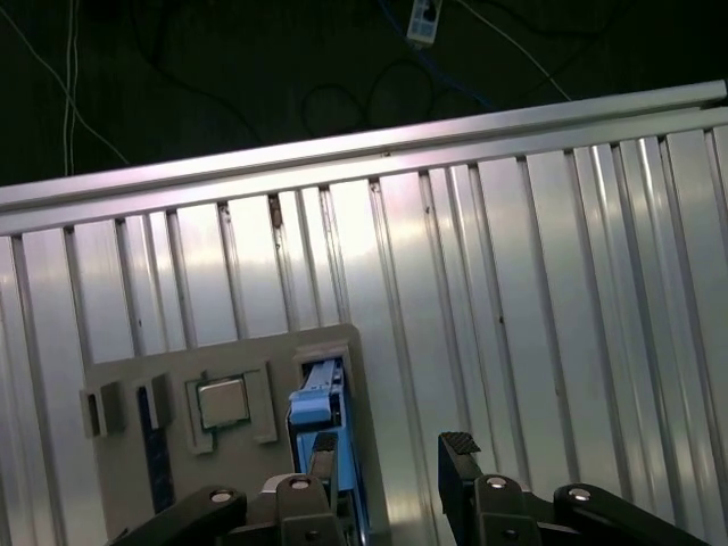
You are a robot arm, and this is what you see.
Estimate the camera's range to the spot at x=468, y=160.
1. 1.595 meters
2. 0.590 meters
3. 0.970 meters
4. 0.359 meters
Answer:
4. 0.359 meters
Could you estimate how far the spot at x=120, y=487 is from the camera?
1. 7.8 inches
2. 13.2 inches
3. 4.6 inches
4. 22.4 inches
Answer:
2. 13.2 inches
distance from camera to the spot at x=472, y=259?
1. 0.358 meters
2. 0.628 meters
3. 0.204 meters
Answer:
1. 0.358 meters
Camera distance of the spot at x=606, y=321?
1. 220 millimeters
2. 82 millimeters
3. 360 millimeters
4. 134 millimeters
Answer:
3. 360 millimeters
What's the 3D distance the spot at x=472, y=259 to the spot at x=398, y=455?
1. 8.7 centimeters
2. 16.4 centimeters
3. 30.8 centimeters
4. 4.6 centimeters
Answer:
2. 16.4 centimeters
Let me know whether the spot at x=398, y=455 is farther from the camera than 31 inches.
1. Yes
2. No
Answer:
2. No
